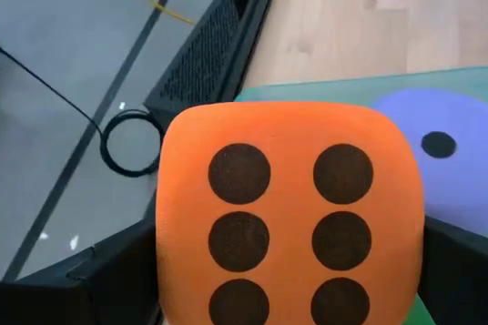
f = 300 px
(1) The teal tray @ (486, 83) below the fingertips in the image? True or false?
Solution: False.
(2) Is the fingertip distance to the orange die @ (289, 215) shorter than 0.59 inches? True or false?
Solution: False.
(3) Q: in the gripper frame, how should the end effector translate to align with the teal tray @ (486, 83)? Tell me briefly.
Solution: Roughly 7.2 inches to the right and 1.5 inches up.
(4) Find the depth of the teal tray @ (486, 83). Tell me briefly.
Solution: It's 9.8 inches away.
